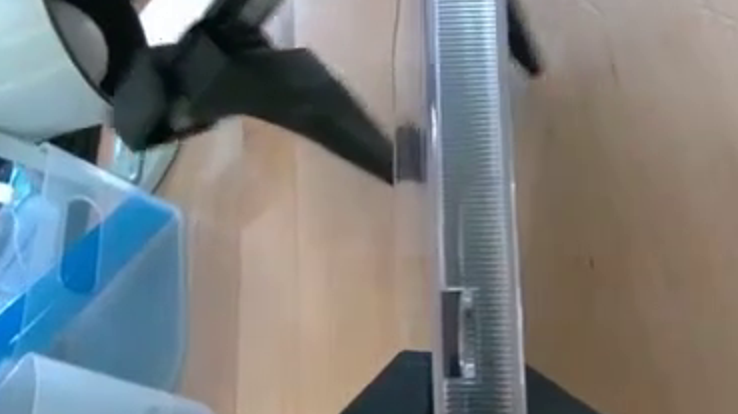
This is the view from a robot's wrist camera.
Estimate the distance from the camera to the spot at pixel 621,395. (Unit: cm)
16.0

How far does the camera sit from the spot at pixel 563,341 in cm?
17.7

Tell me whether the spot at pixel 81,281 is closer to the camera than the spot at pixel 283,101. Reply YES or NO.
NO.

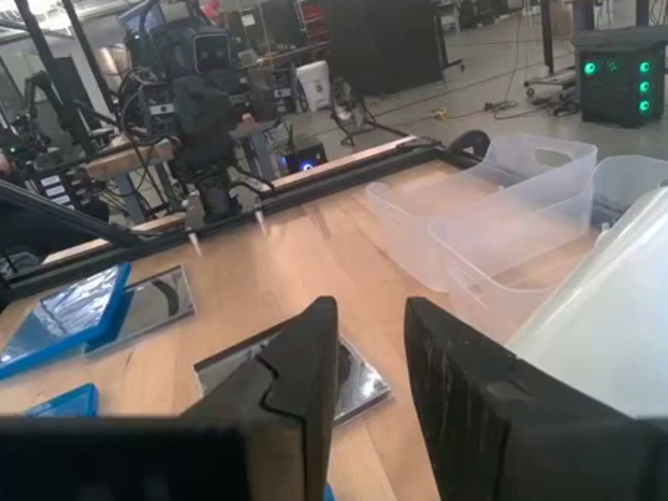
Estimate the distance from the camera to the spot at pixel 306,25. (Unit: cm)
460.7

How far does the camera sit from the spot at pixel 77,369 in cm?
47.9

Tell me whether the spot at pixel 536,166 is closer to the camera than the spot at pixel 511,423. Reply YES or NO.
NO.

